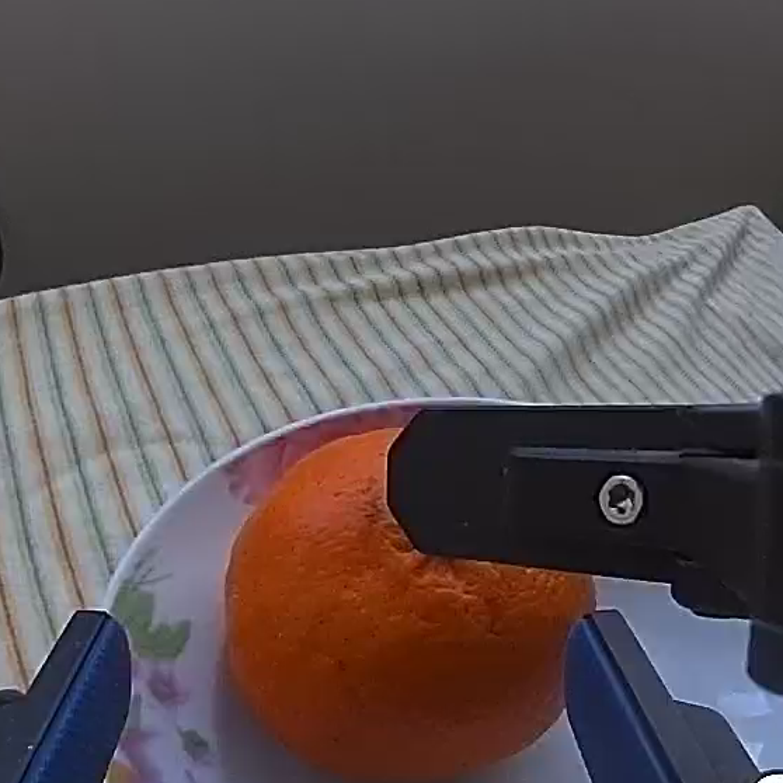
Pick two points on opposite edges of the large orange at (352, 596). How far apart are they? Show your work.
Physical span ≈ 6.8 cm
Endpoints: (250, 515), (535, 741)
Apparent span = √((535 - 250)² + (741 - 515)²) = 364 px
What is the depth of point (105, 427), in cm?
25.4
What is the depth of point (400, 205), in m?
0.602
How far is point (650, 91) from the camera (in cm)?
62.9
